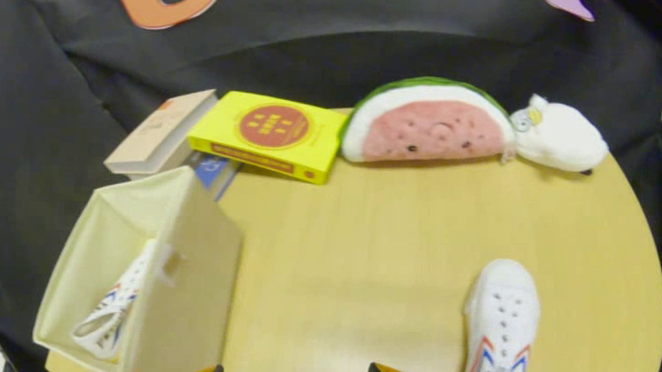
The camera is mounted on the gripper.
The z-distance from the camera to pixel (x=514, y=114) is 466mm.
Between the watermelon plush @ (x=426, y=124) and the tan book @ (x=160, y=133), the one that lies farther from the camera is the tan book.
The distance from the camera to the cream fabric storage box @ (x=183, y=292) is 249mm.
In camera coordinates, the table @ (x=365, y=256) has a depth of 368mm.
